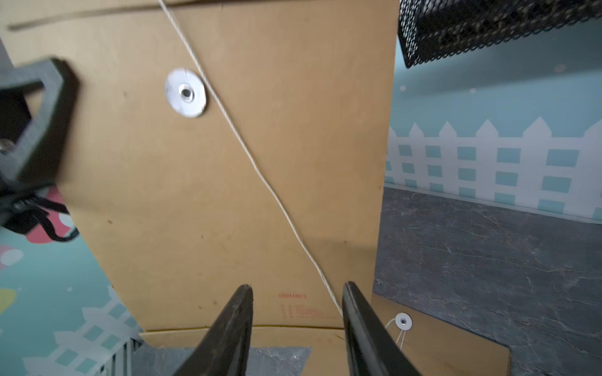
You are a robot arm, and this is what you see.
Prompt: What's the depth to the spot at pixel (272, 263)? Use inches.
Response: Maybe 6.5 in.

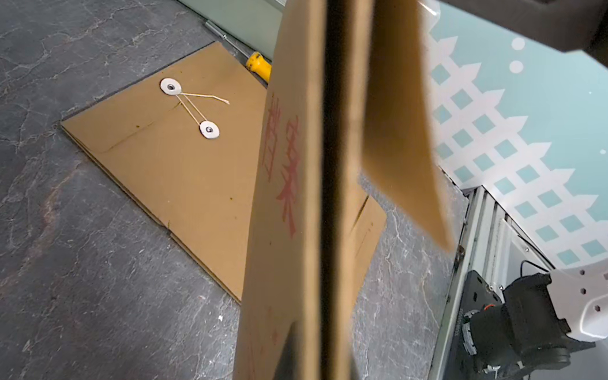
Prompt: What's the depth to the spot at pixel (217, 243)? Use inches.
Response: Maybe 16.1 in.

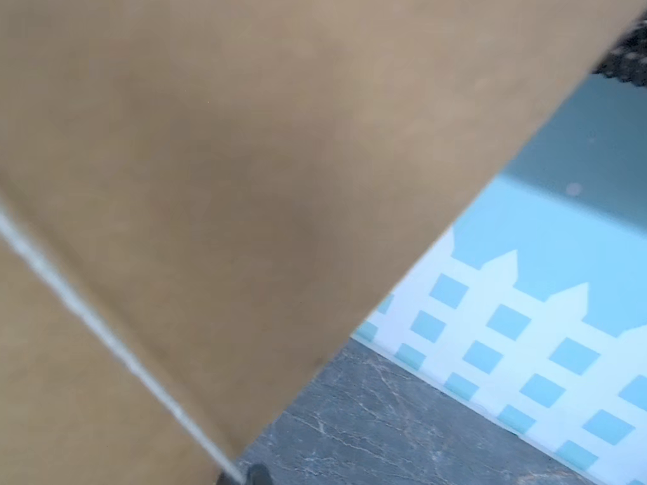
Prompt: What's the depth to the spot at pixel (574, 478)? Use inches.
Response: Maybe 17.9 in.

